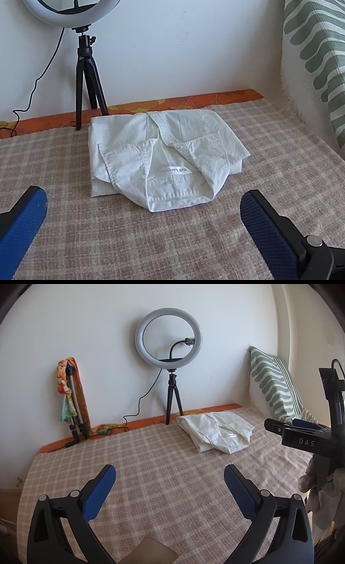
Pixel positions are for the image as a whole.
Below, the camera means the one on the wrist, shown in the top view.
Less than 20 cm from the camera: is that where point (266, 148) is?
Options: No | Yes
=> No
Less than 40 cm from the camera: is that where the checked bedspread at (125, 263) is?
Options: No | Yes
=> Yes
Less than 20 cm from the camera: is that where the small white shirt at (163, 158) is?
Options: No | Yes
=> No
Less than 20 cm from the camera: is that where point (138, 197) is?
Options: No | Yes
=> No
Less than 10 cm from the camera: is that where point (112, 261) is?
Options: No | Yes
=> No
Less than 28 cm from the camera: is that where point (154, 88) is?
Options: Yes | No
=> No
